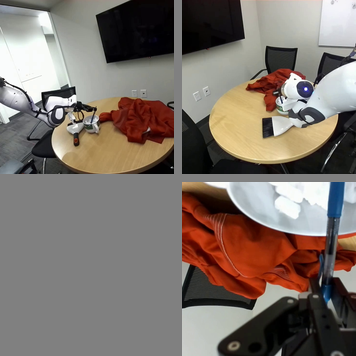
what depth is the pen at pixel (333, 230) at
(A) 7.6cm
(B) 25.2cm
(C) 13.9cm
C
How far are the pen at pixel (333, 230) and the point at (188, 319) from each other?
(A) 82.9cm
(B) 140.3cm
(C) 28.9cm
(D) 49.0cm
B
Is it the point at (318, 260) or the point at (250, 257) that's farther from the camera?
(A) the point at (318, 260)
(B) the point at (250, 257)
A
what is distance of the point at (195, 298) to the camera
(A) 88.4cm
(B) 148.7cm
A
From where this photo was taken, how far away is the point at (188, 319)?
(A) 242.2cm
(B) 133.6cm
B
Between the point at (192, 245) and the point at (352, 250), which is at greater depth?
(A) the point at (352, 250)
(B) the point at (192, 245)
A
